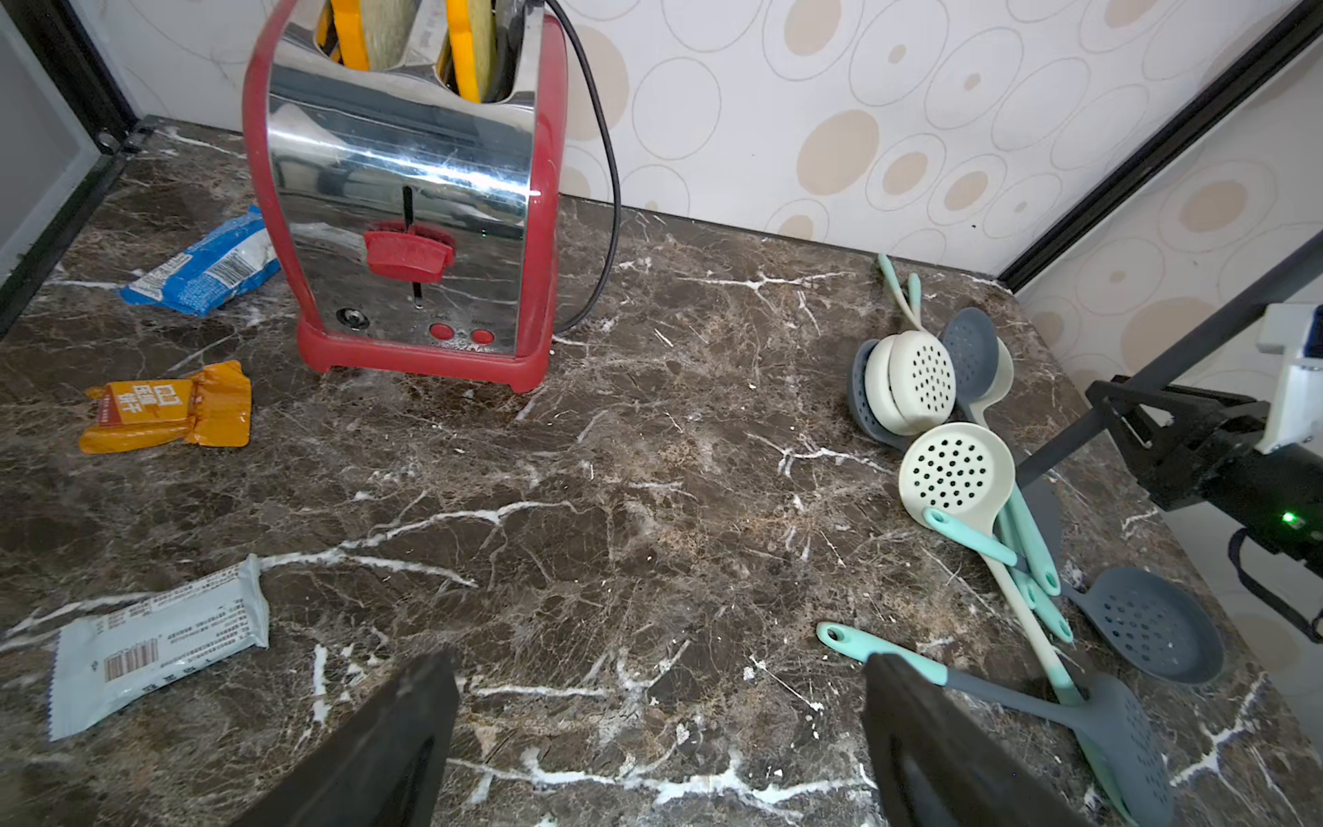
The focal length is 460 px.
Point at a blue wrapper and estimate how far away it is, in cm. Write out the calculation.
Position in the image: (227, 265)
Edge pixels: (187, 248), (222, 303)
Size in the image = √((222 - 187)² + (303 - 248)²) = 65 px
Actual size ≈ 5.0 cm
Distance from the camera = focal length × actual size / size in the image = 460 × 5.0 / 65 = 35.4 cm
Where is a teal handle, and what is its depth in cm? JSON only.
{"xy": [944, 524], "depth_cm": 42.1}
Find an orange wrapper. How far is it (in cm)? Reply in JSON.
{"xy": [195, 409], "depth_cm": 30.9}
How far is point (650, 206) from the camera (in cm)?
62.3
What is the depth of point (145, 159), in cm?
40.8
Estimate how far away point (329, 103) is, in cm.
24.0
